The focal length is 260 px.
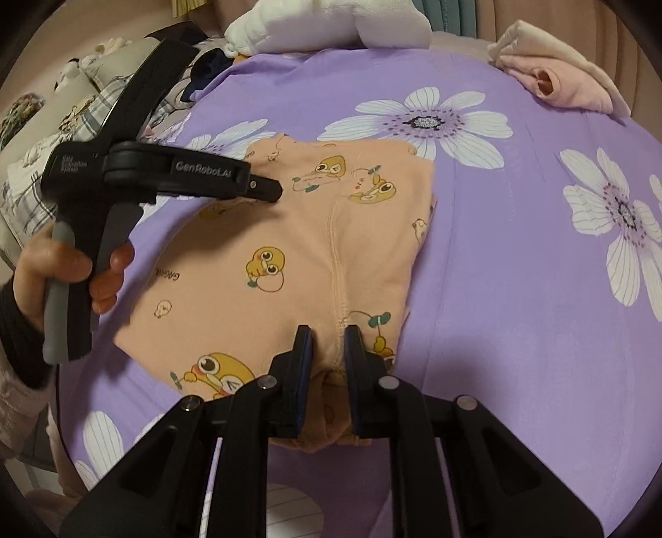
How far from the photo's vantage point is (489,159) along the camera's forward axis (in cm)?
20.8

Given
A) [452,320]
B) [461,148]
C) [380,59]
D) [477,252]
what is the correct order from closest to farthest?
[452,320]
[477,252]
[461,148]
[380,59]

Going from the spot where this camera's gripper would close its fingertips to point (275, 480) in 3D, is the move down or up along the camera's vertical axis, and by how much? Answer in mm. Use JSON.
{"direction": "down", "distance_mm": 66}

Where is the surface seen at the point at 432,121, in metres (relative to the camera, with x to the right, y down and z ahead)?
(0.130, -0.193, 0.268)

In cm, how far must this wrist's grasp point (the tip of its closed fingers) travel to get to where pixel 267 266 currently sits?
5.5

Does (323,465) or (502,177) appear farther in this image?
(502,177)

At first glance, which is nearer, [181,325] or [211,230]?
[181,325]

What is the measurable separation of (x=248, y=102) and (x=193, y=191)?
16.81 inches

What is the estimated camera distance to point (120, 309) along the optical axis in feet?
0.56

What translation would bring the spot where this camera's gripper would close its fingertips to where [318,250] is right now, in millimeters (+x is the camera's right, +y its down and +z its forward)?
(-8, -48, 9)

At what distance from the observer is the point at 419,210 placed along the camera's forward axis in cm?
13.6

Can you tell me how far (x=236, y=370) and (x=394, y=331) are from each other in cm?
7.7

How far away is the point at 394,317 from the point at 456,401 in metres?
0.05

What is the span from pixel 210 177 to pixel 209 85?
1.914 feet

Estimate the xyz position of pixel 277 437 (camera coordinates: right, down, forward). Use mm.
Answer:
(-16, 51, 64)

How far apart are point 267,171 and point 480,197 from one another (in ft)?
0.60

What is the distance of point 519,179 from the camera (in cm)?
18.4

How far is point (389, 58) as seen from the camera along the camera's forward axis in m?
0.34

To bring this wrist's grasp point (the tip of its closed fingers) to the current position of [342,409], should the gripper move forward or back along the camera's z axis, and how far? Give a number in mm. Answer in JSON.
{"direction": "back", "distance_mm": 31}

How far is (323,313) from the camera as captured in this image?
0.12 meters

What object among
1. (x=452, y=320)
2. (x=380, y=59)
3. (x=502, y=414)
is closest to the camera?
(x=502, y=414)

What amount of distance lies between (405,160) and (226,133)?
1.123ft

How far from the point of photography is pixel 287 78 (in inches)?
16.49

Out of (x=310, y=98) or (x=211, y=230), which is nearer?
(x=211, y=230)

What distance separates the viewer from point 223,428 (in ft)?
0.21

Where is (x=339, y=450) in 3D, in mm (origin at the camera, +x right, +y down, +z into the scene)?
(4, 83, 97)

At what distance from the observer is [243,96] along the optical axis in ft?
1.39
